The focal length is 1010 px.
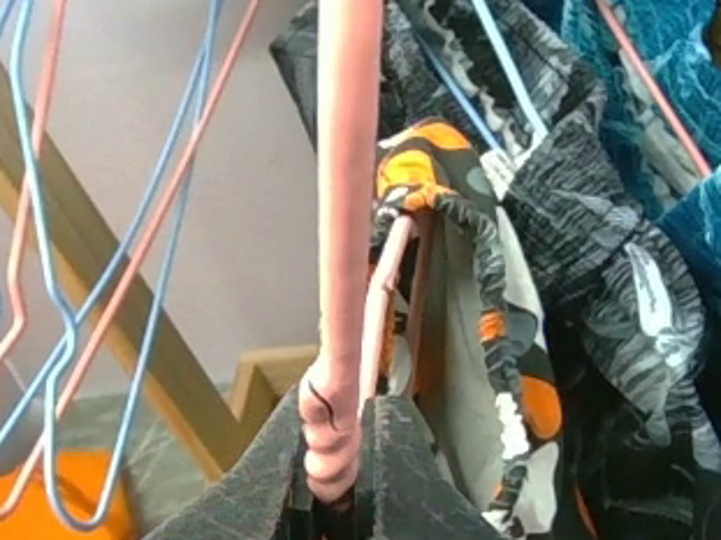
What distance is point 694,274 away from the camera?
1.146ft

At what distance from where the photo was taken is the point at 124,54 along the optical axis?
0.674m

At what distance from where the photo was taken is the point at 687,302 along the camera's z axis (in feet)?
0.964

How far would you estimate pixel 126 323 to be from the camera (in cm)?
59.3

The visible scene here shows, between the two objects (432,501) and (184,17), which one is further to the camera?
(184,17)

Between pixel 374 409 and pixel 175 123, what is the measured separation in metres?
0.600

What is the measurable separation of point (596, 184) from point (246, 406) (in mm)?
516

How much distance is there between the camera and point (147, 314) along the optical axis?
0.615 metres

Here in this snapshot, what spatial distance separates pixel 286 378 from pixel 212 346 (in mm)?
79

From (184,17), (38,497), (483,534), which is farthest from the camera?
(38,497)

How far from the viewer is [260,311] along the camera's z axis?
830mm

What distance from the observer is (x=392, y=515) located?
0.306 ft

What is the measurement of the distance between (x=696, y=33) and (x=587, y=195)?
0.147 metres

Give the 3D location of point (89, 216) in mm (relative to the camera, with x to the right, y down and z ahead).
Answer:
(-150, -29, 566)

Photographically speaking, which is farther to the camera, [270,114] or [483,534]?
[270,114]

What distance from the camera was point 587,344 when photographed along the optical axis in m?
0.301

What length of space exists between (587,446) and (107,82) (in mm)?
495

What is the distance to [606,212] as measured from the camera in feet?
1.021

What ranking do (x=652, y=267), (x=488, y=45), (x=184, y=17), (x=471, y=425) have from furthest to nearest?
(x=184, y=17) > (x=488, y=45) > (x=652, y=267) > (x=471, y=425)

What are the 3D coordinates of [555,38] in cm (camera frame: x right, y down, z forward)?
(7.9, -9.4, 40.8)

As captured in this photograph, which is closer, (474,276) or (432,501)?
(432,501)

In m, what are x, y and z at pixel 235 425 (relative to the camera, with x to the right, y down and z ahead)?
(-0.091, 0.114, 0.738)

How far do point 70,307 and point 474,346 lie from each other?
1.188ft
